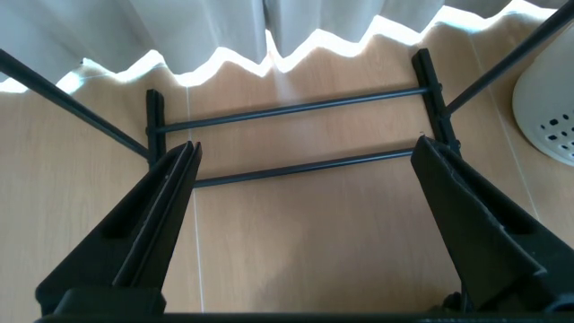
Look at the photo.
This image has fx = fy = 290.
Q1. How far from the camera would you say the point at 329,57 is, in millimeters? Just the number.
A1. 854

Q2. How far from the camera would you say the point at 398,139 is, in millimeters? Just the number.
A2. 773

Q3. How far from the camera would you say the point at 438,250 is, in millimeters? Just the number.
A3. 696

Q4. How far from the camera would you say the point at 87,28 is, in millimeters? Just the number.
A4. 664

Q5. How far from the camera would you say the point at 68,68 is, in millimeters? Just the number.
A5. 813

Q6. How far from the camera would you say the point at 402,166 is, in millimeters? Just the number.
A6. 755

